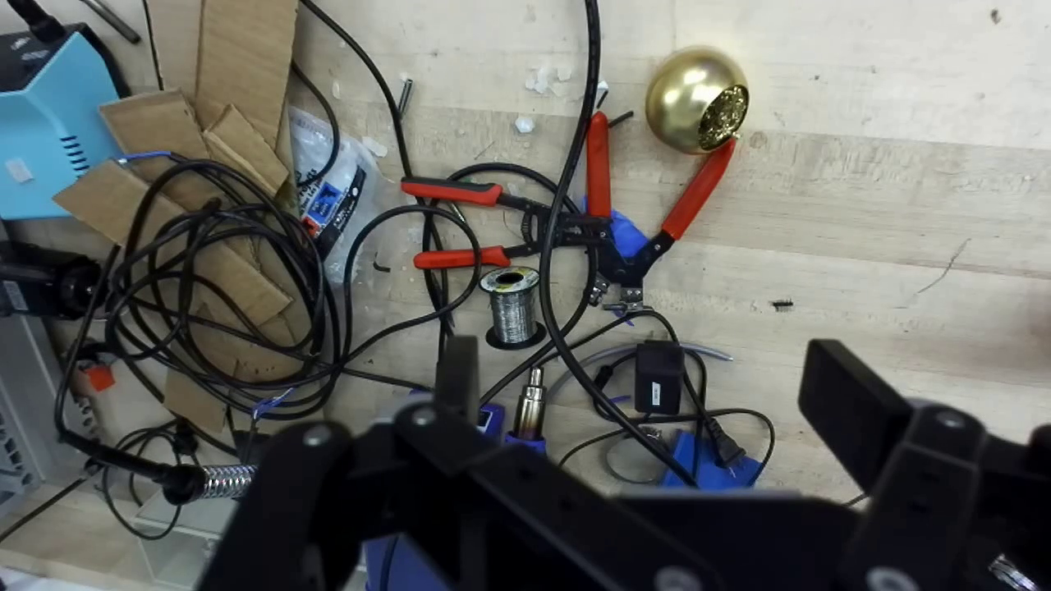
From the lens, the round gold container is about 0.374m away.
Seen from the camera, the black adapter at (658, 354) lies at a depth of 0.494m.
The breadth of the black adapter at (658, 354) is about 0.037m.
